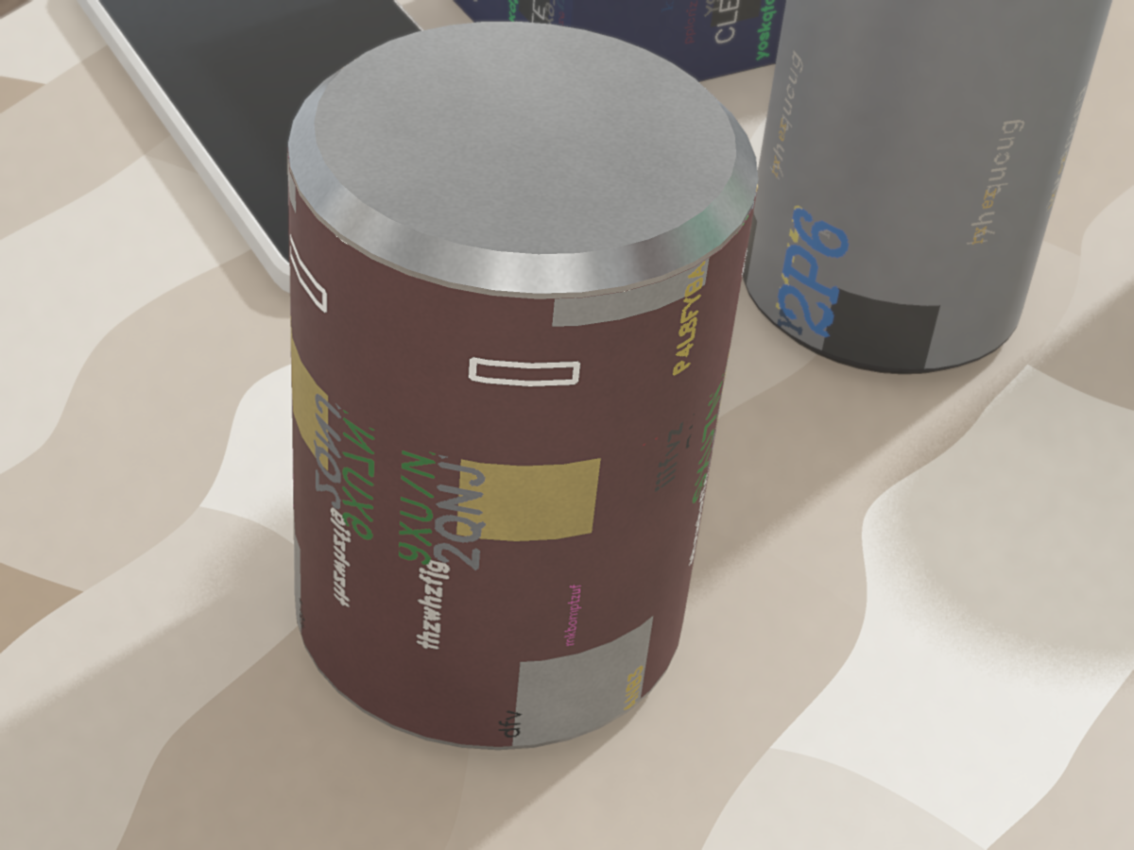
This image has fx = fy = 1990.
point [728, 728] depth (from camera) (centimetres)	37
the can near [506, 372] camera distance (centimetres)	30
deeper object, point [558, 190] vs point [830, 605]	point [830, 605]
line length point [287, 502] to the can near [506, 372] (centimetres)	12
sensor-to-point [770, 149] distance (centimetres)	44
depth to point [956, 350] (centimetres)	44
